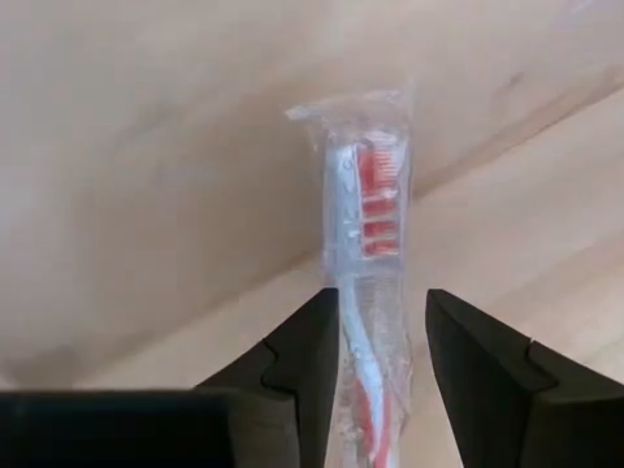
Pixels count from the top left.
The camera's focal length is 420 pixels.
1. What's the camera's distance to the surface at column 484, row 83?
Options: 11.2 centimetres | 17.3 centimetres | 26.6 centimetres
11.2 centimetres
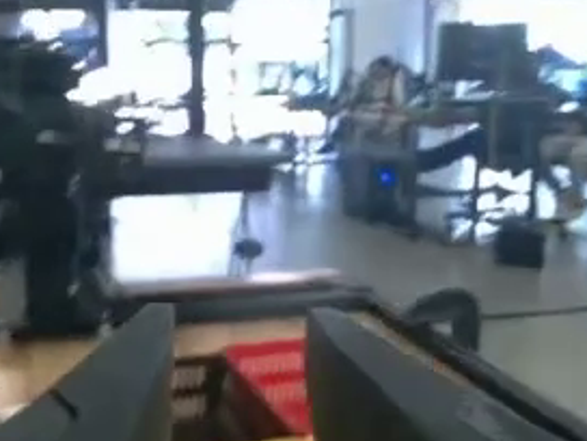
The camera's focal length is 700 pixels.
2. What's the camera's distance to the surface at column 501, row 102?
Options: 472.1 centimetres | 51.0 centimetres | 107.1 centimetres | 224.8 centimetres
472.1 centimetres
